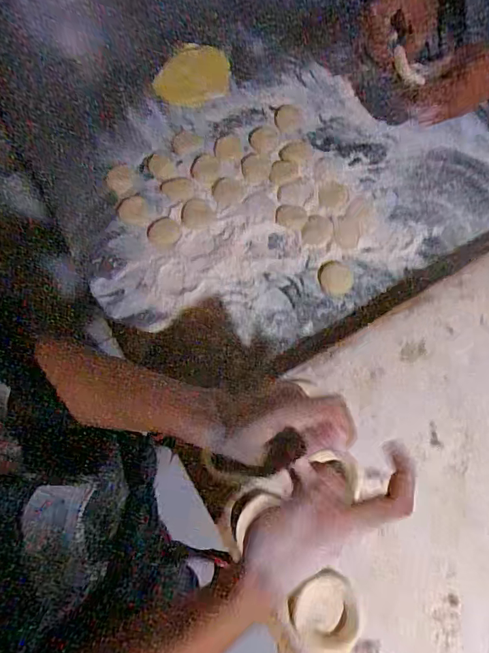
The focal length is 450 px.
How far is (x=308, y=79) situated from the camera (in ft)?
2.260

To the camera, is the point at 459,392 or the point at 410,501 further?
the point at 459,392

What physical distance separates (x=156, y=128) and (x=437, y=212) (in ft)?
1.472

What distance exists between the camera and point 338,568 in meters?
0.432

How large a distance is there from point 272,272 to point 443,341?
22.9 centimetres

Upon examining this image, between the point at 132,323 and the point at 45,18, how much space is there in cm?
54.6

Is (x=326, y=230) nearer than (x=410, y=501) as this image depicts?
No

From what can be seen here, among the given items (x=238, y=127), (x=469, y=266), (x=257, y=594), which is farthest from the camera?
(x=238, y=127)

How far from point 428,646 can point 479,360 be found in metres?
0.295

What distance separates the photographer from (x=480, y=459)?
0.474 metres

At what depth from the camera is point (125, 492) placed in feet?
1.466

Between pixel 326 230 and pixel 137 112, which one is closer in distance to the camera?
pixel 326 230

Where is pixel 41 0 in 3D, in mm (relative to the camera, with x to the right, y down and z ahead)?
(-324, -521, 718)

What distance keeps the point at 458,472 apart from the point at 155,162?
1.917 ft

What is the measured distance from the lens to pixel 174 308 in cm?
58.6

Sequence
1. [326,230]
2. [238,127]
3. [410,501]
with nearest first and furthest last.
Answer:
[410,501], [326,230], [238,127]

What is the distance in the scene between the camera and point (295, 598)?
42.7cm

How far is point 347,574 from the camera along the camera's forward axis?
0.430m

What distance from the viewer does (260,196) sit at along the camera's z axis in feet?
2.106

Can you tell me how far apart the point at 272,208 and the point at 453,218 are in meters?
0.254

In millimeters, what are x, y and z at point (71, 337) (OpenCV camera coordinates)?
(-213, 14, 552)

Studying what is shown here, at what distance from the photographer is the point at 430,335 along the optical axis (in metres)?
0.522

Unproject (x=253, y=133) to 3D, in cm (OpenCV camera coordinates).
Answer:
(1.4, -29.2, 68.0)
